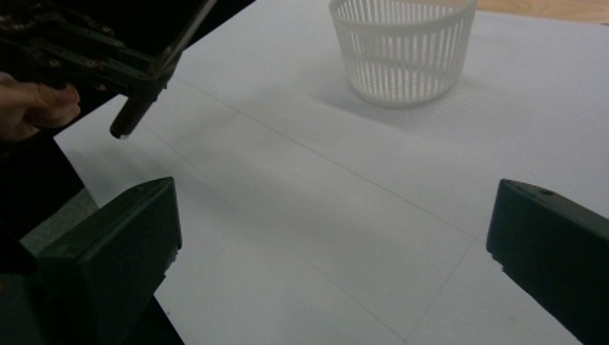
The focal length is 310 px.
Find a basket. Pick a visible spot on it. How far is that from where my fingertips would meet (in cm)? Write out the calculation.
Where the fingertips would meet: at (328, 190), depth ≈ 11.2 cm
Basket: at (402, 36), depth ≈ 26.9 cm
Forward = object depth - fingertip depth = 26.9 - 11.2 = 15.7 cm
Right of the fingertips ≈ 7.7 cm
Down from the fingertips ≈ -12.4 cm
Total distance = √(forward² + right² + down²) = √(15.7² + 7.7² + (-12.4)²) = 21.4 cm
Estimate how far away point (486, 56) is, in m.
0.35
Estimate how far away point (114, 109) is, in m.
0.50
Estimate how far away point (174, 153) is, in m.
0.39
